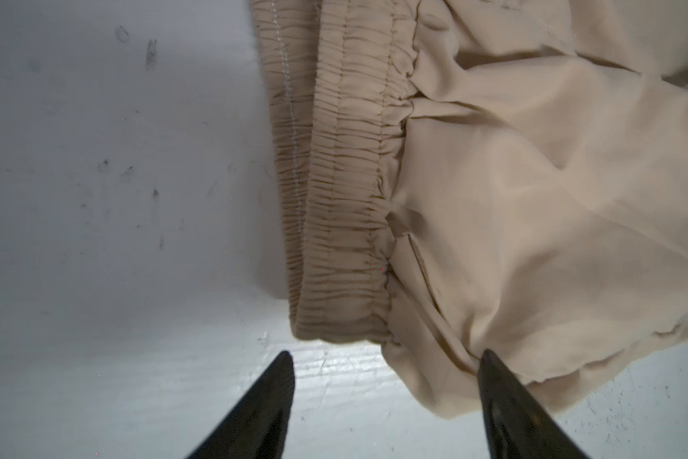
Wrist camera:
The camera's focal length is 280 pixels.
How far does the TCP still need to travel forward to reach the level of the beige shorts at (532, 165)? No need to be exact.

Roughly 8 centimeters ahead of the tips.

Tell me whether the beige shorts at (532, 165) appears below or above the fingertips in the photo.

In the photo, the beige shorts at (532, 165) is above the fingertips.

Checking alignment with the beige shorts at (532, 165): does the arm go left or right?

That's right.

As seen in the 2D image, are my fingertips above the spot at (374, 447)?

Yes.

